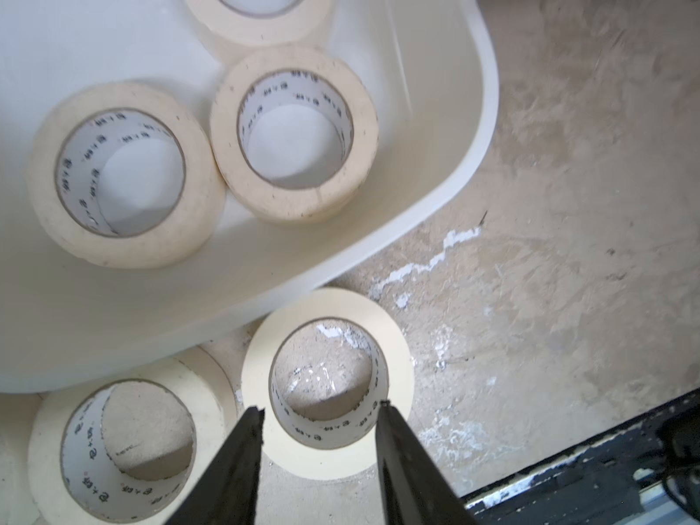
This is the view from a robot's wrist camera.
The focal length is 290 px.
Input: What is the distance between the camera and the surface at 143,156?
1: 13.3 centimeters
2: 21.2 centimeters
3: 33.9 centimeters
Output: 2: 21.2 centimeters
Input: depth of the surface at 210,18
1: 34.6 centimeters
2: 19.2 centimeters
3: 62.4 centimeters
4: 10.7 centimeters
Output: 2: 19.2 centimeters
Input: Say the depth of the surface at 120,283.
1: 37.9 centimeters
2: 71.1 centimeters
3: 20.2 centimeters
4: 133.2 centimeters
Output: 3: 20.2 centimeters
Input: Check: the surface at 65,492 nearer than 10 centimeters to camera?
1: No
2: Yes
Output: 1: No
Input: is the surface at 278,240 closer than 10 centimeters to the camera
1: Yes
2: No
Output: 2: No
